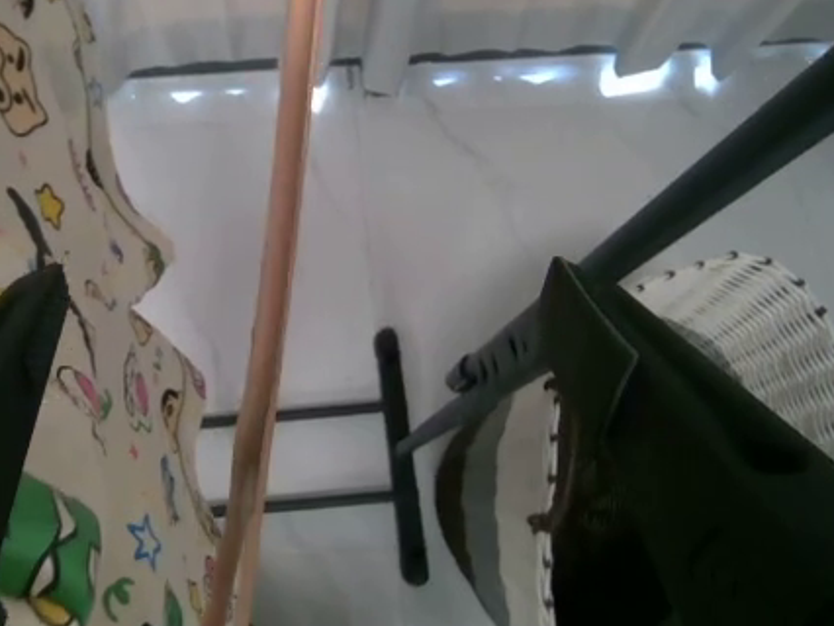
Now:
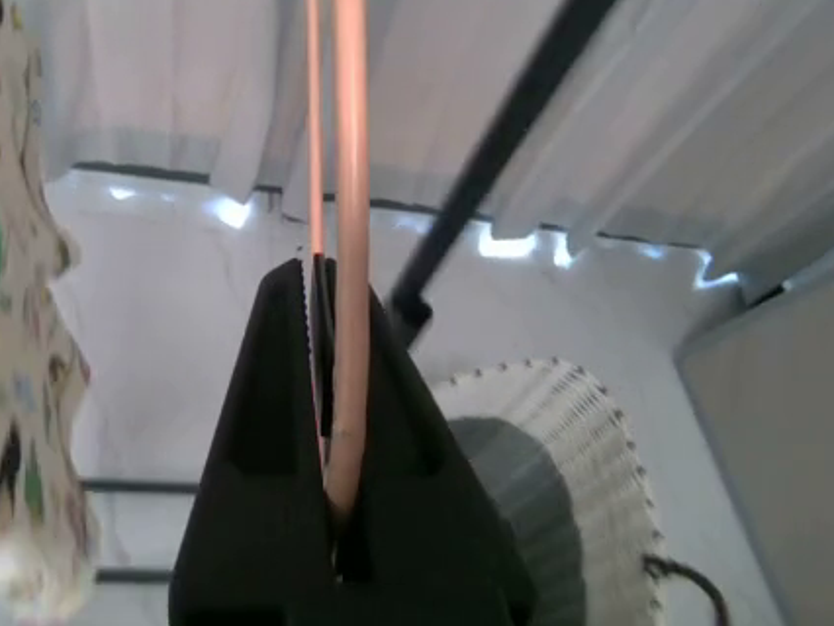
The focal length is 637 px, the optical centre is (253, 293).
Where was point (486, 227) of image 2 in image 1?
[609, 62]
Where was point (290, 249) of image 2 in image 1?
[382, 130]
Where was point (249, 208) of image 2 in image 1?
[326, 88]
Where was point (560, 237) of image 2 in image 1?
[703, 56]
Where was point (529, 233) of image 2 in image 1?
[664, 60]
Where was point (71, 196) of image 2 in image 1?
[132, 109]
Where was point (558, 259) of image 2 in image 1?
[701, 83]
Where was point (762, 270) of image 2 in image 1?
out of view
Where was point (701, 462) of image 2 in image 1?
out of view
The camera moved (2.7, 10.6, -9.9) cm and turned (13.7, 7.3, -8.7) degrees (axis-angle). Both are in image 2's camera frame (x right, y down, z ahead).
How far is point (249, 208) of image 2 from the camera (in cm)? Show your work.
In image 1: (326, 88)
Lens distortion: small
Without the rotation = (326, 88) rotated by (-13.7, -7.3, 8.7) degrees = (260, 254)
Shift in y = 254 - 208 = 46 px
Pixels from centre = 254 - 293 = -39 px
Depth = (focal length * move down - pixels from centre * move ahead) / shift = (637 * 10.6 - (-39) * (-9.9)) / 46 = (6752.2 - 386.1) / 46 = 6366.1 / 46 = 138.4 cm
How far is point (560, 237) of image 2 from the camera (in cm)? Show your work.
In image 1: (703, 56)
Lens distortion: too large to triangulate
Depth: about 144.6 cm
